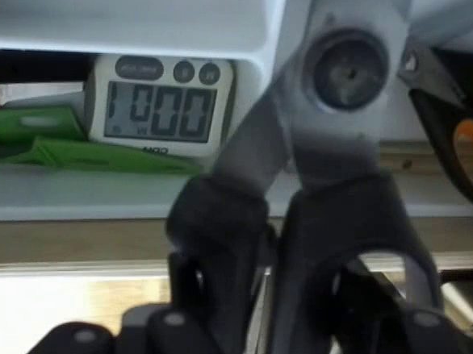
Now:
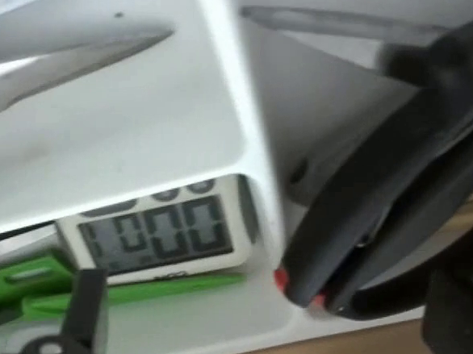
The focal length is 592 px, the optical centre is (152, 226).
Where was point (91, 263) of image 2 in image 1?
[102, 120]
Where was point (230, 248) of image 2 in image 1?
[205, 140]
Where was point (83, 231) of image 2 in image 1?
[109, 89]
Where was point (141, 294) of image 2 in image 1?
[125, 164]
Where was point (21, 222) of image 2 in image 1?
[95, 48]
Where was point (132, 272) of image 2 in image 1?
[128, 138]
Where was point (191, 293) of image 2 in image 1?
[160, 174]
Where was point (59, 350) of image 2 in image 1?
on the gripper
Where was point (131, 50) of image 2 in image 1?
out of view
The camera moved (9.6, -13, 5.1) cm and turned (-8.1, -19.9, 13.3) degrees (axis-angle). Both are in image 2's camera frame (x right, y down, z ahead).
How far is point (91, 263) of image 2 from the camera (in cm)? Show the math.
Match in image 1: (102, 120)
Lens distortion: small
With the camera's turn undone = (102, 120) rotated by (8.1, 19.9, -13.3) degrees = (276, 18)
Shift in y = 18 - 263 = -245 px
Pixels from centre = 18 - 226 = -208 px
Depth = (focal length * move down - pixels from centre * move ahead) / shift = (592 * (-13) - (-208) * 5.1) / (-245) = (-7696 - (-1060.8)) / (-245) = -6635.2 / (-245) = 27.1 cm
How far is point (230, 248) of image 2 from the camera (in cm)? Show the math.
Match in image 1: (205, 140)
Lens distortion: small
With the camera's turn undone = (205, 140) rotated by (8.1, 19.9, -13.3) degrees = (397, 2)
Shift in y = 2 - 248 = -246 px
Pixels from centre = 2 - 226 = -224 px
Depth = (focal length * move down - pixels from centre * move ahead) / shift = (592 * (-13) - (-224) * 5.1) / (-246) = (-7696 - (-1142.4)) / (-246) = -6553.6 / (-246) = 26.6 cm
